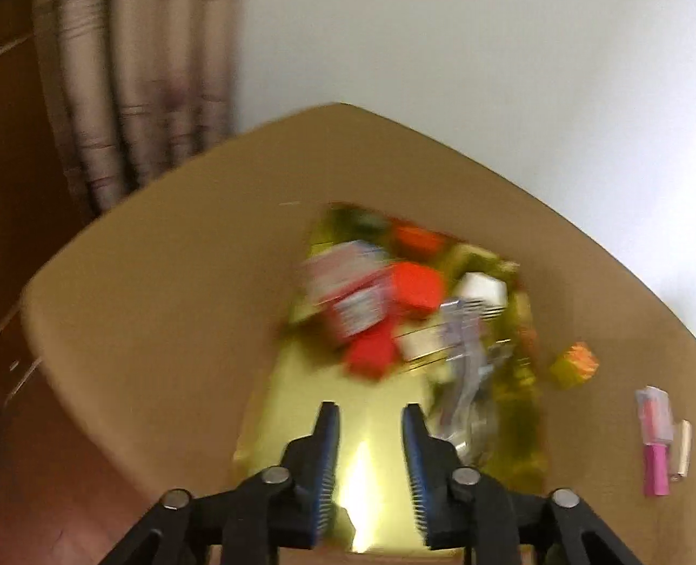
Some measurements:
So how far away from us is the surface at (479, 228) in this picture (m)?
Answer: Around 0.389 metres.
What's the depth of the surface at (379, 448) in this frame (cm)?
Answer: It's roughly 20.7 centimetres from the lens.
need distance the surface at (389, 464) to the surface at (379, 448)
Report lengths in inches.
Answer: Best guess: 0.5 inches.
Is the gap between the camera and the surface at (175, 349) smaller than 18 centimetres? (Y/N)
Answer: N
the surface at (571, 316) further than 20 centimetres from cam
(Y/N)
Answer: Y
